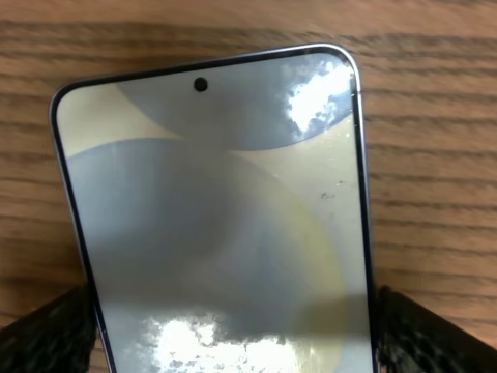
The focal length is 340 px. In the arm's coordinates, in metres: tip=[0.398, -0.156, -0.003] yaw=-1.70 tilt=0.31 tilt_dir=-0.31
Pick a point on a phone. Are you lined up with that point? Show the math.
Phone: at (211, 148)
Where the gripper would land: (235, 305)
Gap right in the picture ≈ -0.007 m
Gap up in the picture ≈ 0.044 m
Picture right, in the arm's axes = (cos(yaw), sin(yaw)) = (cos(-1.70), sin(-1.70)) = (-0.129, -0.992)
Picture up, in the arm's axes = (-sin(yaw), cos(yaw)) = (0.992, -0.129)
Move = gap right * picture right + gap up * picture up = -0.007 * (-0.129, -0.992) + 0.044 * (0.992, -0.129) = (0.045, 0.001) m
Target = tip + move = (0.398, -0.156) + (0.045, 0.001) = (0.443, -0.155) m
Length of the move = sqrt(0.045^2 + 0.001^2) = 0.045 m
Lined up (within 0.02 m)? 0.045 >= 0.02, so no
